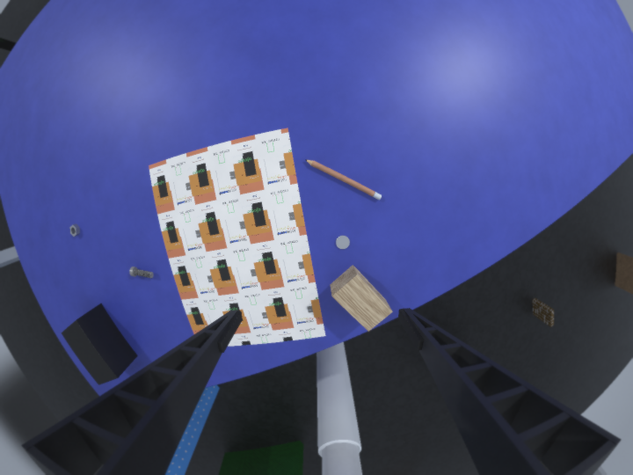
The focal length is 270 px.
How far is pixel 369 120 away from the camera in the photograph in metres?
0.315

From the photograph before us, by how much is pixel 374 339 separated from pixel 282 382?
0.637m

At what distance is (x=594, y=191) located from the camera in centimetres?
123.5

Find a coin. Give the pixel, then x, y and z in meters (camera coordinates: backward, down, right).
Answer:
(342, 242), at (-0.347, 0.006, 0.034)

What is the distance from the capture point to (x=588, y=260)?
1354 millimetres

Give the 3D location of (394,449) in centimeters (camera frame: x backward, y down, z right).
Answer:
(-168.6, 179.3, 66.0)

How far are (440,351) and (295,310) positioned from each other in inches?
12.12

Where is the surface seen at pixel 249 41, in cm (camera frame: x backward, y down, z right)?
(-28.9, -26.9, -9.3)

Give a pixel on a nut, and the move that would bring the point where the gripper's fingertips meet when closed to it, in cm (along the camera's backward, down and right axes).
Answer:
(75,230), offset (-20.9, -5.0, -42.6)

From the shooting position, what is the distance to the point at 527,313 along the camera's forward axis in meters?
1.424

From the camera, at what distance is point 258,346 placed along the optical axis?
383 mm

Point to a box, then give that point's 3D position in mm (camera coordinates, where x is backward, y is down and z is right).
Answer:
[99,345], at (-321, 184, -371)

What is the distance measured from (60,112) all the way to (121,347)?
462mm

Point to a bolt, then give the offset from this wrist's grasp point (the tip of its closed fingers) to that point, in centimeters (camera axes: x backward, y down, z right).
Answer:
[140, 273], offset (-22.4, 1.8, -27.3)

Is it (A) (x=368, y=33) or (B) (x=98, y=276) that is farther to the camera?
(B) (x=98, y=276)

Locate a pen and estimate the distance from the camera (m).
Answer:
(345, 179), 0.324 m

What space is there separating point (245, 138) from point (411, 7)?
321mm

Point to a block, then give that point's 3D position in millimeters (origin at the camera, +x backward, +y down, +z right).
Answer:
(360, 298), at (-324, 77, 55)

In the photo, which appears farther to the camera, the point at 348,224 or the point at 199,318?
the point at 199,318

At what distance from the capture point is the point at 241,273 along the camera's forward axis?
0.357m

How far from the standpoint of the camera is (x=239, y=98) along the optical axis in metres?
0.307

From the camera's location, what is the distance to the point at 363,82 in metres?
0.304
